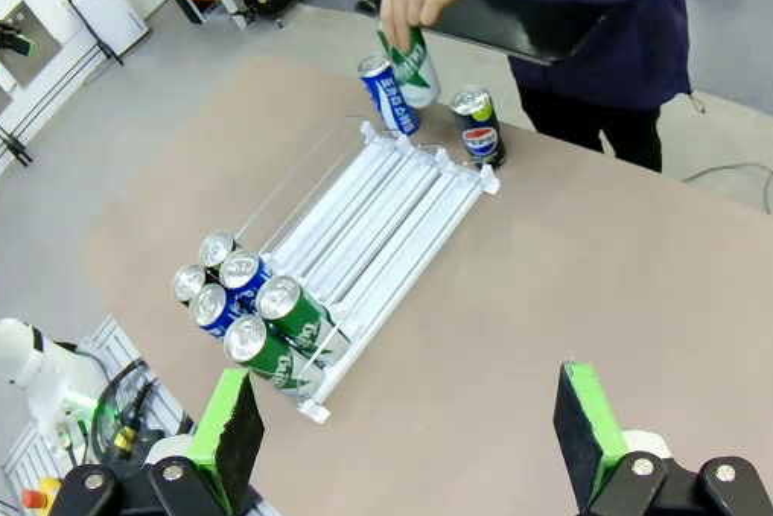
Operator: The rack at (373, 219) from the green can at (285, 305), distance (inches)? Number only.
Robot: 9.3
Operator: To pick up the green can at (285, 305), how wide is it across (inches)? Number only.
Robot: 1.9
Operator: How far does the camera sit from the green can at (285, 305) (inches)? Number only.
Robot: 21.6
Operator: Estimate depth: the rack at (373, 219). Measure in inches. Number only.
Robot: 29.9
